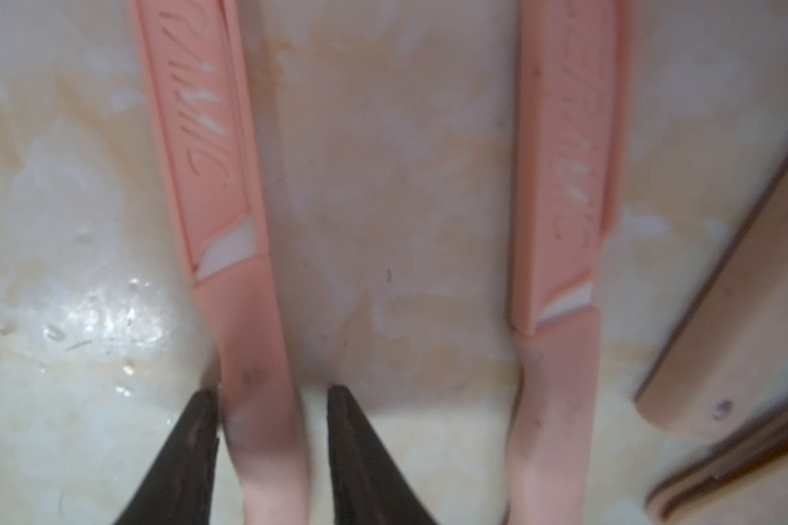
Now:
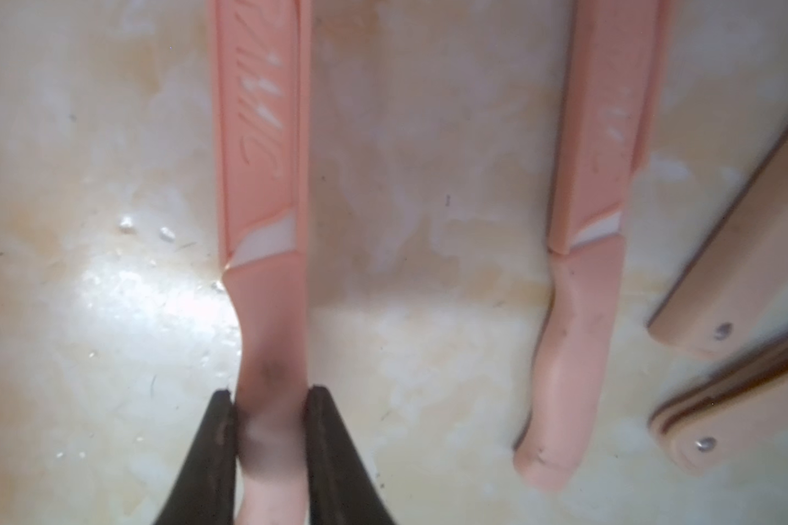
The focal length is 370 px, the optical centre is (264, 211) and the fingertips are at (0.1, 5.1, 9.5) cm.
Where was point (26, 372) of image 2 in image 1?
out of view
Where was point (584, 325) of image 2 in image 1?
[561, 414]
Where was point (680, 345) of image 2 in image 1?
[674, 428]
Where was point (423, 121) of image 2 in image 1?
[349, 184]
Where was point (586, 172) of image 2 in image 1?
[548, 239]
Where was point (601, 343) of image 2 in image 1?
[582, 432]
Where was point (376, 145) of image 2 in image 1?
[295, 217]
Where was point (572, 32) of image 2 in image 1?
[519, 72]
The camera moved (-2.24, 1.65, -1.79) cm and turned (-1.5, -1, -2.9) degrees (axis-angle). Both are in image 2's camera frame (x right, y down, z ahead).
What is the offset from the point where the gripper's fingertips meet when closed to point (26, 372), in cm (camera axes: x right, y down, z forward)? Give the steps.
Same point in image 1: out of view, so can't triangulate
Depth ≈ 12.6 cm
Right of the camera ≈ -8.1 cm
Down from the camera ≈ 5.1 cm
Offset = (right, down, depth) - fingertips = (-8.1, 5.1, 12.6) - (0.1, 5.1, 9.5) = (-8.2, 0.0, 3.1) cm
Between the fingers? no
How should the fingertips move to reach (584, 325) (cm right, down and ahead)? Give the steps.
Same point in image 1: (561, 414)
Lens distortion: small
With the camera's turn undone = (561, 414) rotated by (1.5, 1, 2.9) degrees = (557, 419)
Parallax in y = 419 - 325 = 94 px
Pixels from centre = 419 - 211 = 208 px
Depth = (focal length × move down - pixels from centre × move ahead) / parallax = (370 × 1.65 - 208 × (-1.79)) / 94 = (610.5 - (-372.32)) / 94 = 982.82 / 94 = 10.5 cm
Right of the camera ≈ 9.1 cm
Down from the camera ≈ 3.0 cm
Offset = (right, down, depth) - fingertips = (9.1, 3.0, 10.5) - (0.1, 5.1, 9.5) = (9.0, -2.1, 1.0) cm
Between the fingers? no
